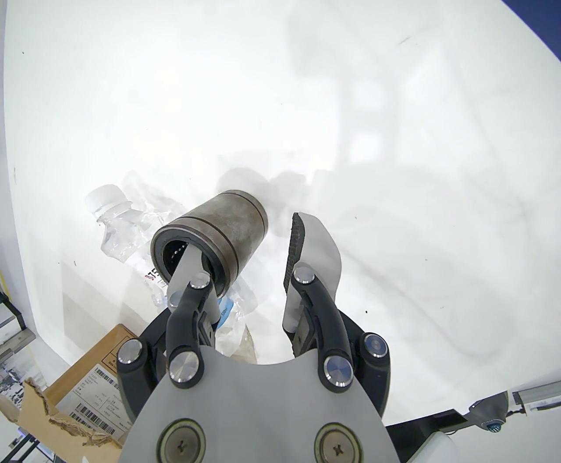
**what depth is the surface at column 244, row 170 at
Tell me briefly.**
Roughly 156 millimeters.

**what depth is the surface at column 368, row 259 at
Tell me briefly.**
Roughly 153 millimeters.

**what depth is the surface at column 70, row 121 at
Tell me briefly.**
Roughly 188 millimeters.

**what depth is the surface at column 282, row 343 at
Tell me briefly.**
Roughly 225 millimeters.

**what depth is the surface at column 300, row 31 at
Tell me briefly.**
Roughly 112 millimeters.

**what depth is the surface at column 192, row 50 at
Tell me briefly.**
Roughly 133 millimeters.

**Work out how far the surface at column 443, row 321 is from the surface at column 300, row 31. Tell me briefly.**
Straight line: 222 millimeters.

